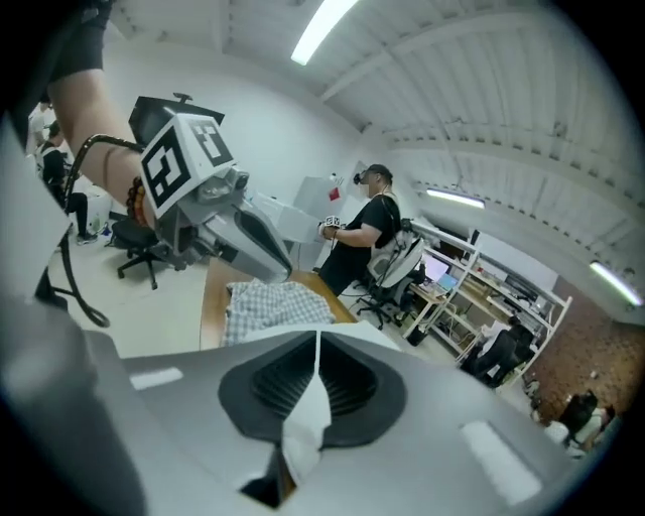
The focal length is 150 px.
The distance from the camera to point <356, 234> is 37.7 inches.
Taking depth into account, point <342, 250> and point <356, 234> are 7.6 inches apart.
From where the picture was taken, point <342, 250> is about 43.5 inches away.
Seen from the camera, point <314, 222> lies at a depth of 50.4 inches.
